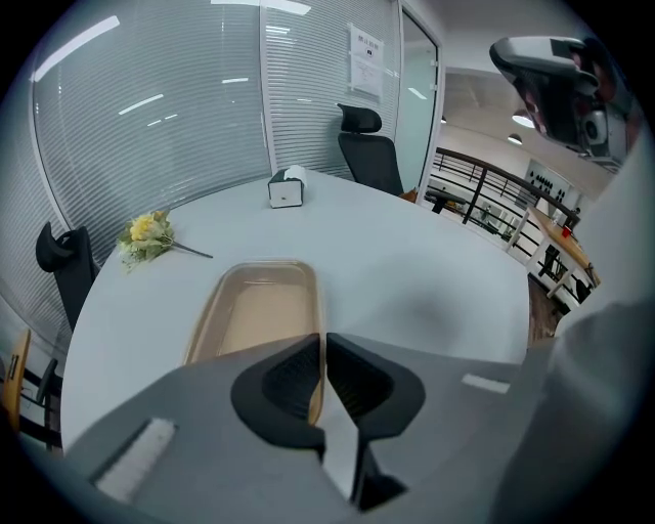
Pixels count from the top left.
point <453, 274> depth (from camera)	21.4 centimeters
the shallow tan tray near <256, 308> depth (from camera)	17.6 centimeters
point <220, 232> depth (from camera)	33.1 centimeters
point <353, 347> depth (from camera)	8.3 centimeters
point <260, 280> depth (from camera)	19.6 centimeters
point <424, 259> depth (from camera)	24.3 centimeters
